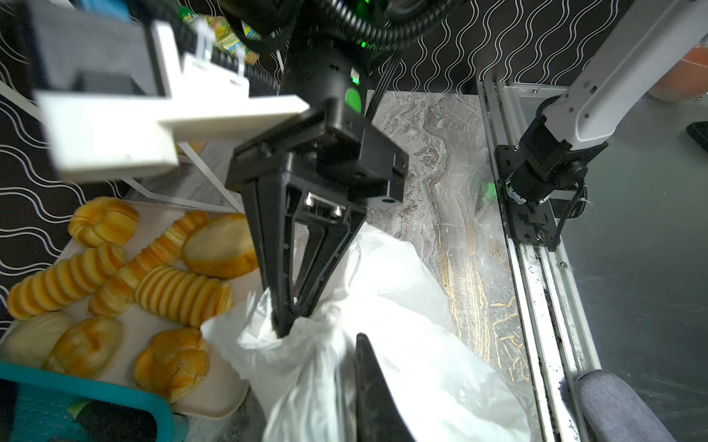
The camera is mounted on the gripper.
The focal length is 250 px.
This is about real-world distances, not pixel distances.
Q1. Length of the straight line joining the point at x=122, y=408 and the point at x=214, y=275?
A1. around 16.8cm

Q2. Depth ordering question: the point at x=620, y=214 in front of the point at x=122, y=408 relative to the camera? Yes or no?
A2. no

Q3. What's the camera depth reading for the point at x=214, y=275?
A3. around 37.8cm

